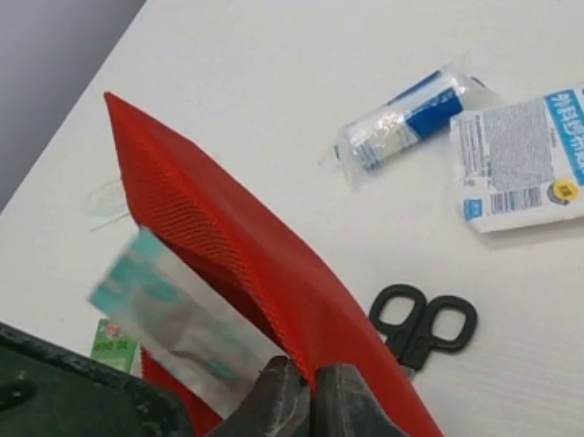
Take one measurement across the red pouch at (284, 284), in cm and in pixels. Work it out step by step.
True size ~ 2.3 cm
Edges: (251, 321), (313, 253)
Size in pixels = sqrt((313 - 251)**2 + (321 - 253)**2) = 92 px
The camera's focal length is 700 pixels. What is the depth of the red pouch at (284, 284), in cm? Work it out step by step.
Depth = focal length * true size / size in pixels = 700 * 2.3 / 92 = 17.5 cm
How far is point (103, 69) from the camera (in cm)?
66.5
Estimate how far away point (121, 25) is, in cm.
75.0
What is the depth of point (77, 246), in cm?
54.2
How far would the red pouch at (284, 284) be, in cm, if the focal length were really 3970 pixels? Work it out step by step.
Depth = focal length * true size / size in pixels = 3970 * 2.3 / 92 = 99.2 cm
